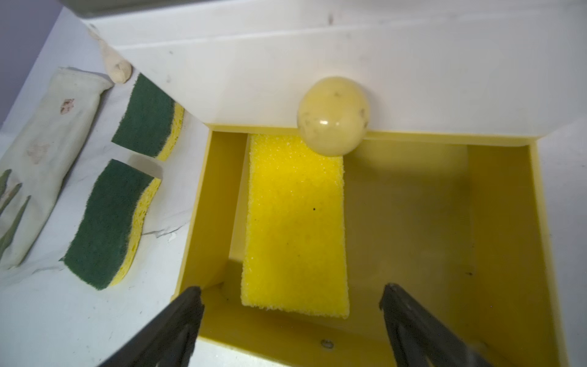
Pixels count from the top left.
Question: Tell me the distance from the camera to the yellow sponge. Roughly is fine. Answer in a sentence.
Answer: The yellow sponge lies at roughly 138 mm from the camera.

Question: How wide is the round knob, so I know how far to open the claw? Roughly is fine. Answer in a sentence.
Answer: The estimated width of the round knob is 27 mm.

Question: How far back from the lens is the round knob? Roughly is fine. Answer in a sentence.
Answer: Relative to the camera, the round knob sits at a depth of 73 mm.

